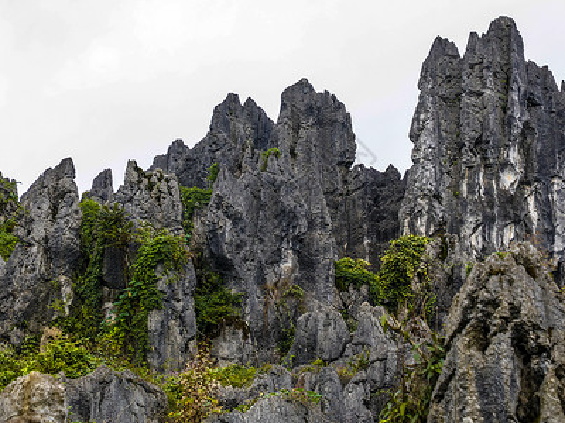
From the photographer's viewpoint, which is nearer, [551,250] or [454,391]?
[454,391]

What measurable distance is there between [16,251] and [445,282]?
26.9 meters

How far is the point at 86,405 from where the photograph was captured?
46.9ft

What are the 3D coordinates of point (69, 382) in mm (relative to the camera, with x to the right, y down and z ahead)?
(-4161, 3360, 14364)

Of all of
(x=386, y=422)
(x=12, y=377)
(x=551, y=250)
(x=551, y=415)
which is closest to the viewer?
(x=551, y=415)

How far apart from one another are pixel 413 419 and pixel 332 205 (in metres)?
47.8

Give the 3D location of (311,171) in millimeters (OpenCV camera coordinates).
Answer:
(1953, -2711, 49130)

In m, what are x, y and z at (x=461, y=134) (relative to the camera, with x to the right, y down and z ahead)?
(13.36, -5.75, 54.34)

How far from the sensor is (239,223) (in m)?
33.5

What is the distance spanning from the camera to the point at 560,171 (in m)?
52.5

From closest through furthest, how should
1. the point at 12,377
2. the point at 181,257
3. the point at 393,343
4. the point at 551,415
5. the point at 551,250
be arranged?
the point at 551,415, the point at 12,377, the point at 393,343, the point at 181,257, the point at 551,250

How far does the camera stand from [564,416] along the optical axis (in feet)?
21.8

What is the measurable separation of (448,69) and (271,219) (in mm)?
25075

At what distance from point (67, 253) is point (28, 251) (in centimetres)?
134

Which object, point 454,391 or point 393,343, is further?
point 393,343

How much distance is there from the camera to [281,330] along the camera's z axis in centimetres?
3341

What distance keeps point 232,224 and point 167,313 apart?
7570 mm

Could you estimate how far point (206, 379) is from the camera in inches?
659

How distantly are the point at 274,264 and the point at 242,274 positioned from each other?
5589 mm

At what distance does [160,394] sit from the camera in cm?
1619

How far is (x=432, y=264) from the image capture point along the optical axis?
4572 cm

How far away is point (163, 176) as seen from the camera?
30607mm

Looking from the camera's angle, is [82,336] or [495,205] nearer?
[82,336]
